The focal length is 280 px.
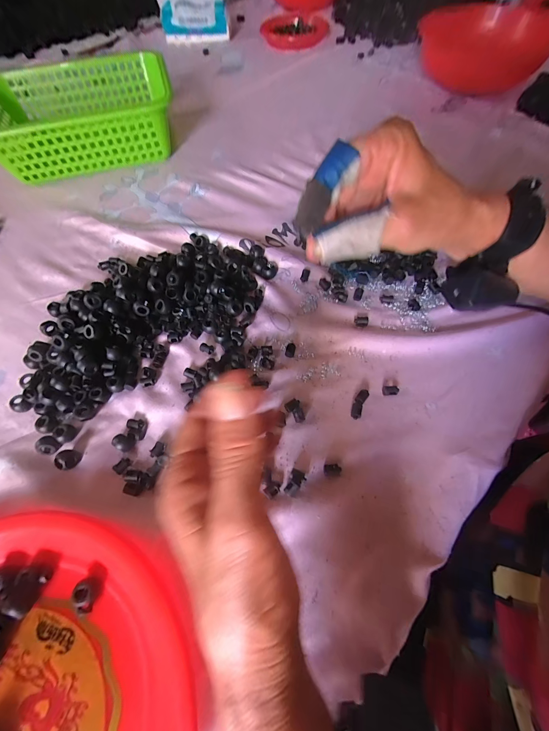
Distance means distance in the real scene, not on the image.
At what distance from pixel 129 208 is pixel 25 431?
344 mm

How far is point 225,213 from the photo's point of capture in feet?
1.404

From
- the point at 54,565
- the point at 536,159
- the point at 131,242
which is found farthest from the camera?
the point at 536,159

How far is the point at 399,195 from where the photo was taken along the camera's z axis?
0.199 metres

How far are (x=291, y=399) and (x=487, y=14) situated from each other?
0.772 m

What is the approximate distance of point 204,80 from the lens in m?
0.634

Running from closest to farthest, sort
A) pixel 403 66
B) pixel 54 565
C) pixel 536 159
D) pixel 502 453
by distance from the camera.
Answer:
1. pixel 54 565
2. pixel 502 453
3. pixel 536 159
4. pixel 403 66

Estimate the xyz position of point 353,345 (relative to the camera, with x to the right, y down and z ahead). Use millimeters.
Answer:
(86, -18, 305)

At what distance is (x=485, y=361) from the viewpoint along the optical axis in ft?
0.960

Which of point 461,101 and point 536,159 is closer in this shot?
point 536,159

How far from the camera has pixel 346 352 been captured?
0.993ft

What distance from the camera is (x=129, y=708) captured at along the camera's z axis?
165 millimetres

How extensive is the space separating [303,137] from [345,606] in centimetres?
65.0

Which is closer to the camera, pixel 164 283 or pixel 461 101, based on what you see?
pixel 164 283

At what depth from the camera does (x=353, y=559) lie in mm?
205

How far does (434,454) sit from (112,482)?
0.934 ft

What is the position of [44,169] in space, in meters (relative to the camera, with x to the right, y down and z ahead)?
(-0.349, -0.293, 0.464)

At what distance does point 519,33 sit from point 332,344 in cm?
72.0

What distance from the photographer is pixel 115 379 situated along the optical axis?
0.285 m

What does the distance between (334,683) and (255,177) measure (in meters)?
0.588

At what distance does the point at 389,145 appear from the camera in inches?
7.52

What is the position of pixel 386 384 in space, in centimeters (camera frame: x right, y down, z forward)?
(11.5, 2.2, 28.6)

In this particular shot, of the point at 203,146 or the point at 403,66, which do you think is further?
the point at 403,66
